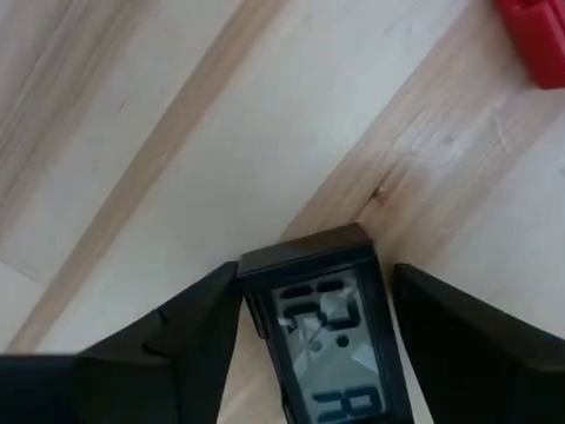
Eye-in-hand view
The estimated depth of the display at x=321, y=324 from the camera is 8 centimeters.
The distance from the display at x=321, y=324 to the spot at x=354, y=37 is 6 centimeters.
The z-distance from the camera to the spot at x=221, y=71 is 8 centimeters.
